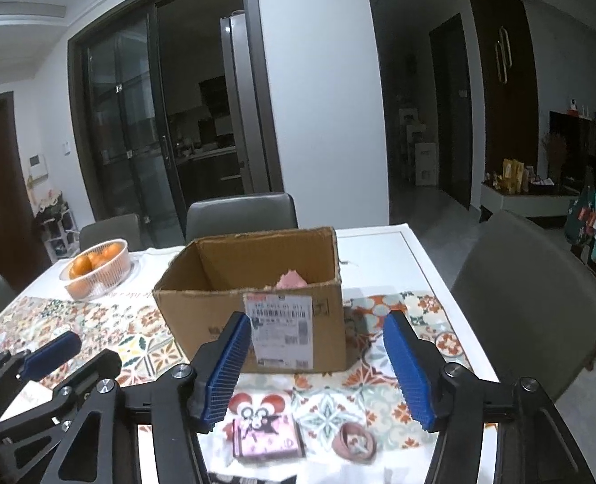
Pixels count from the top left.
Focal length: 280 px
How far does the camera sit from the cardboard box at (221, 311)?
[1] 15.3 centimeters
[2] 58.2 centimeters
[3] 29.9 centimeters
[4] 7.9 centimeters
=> 3
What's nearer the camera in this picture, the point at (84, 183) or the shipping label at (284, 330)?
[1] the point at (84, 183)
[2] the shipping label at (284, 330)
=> 2
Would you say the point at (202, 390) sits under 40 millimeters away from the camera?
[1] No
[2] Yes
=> 1
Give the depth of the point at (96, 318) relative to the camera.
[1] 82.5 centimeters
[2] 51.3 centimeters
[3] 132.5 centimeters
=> 2
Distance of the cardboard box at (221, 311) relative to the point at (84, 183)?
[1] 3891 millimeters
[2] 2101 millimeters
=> 2
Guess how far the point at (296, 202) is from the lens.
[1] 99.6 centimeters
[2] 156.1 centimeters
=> 2
